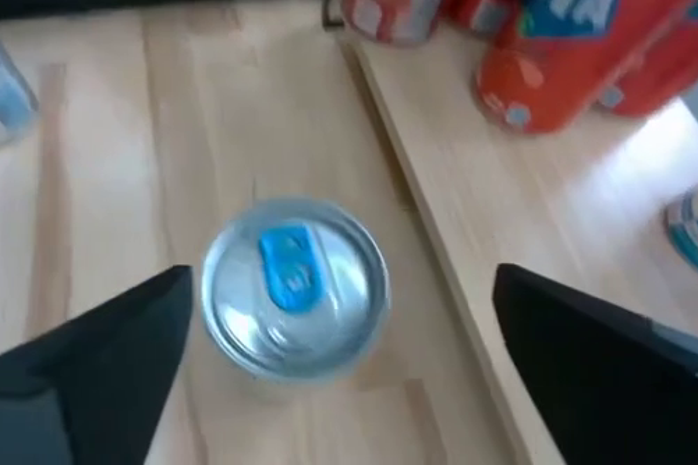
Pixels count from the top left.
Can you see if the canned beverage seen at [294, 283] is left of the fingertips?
Yes
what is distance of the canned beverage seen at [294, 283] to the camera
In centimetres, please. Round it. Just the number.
12
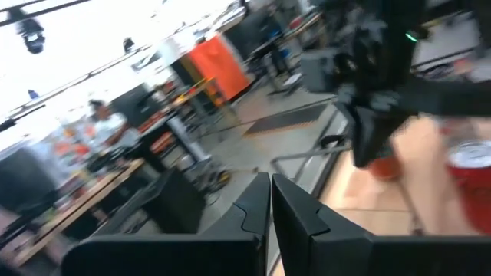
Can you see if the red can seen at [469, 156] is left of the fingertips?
No
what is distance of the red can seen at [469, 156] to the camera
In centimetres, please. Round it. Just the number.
30
